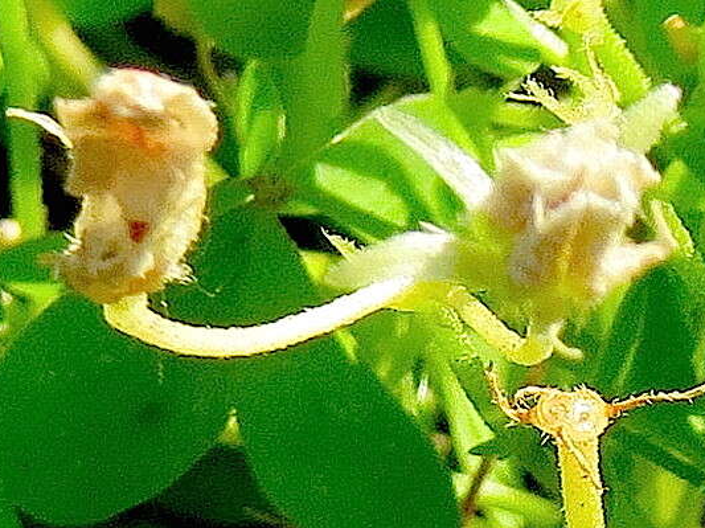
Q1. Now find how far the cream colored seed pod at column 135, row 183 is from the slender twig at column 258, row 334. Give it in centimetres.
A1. approx. 1.0cm

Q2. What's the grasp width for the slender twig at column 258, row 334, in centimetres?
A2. approx. 0.1cm

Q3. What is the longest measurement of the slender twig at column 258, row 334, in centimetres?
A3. approx. 1.2cm

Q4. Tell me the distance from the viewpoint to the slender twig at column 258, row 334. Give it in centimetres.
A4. approx. 13.4cm

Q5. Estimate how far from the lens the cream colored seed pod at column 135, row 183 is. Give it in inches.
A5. approx. 5.0in

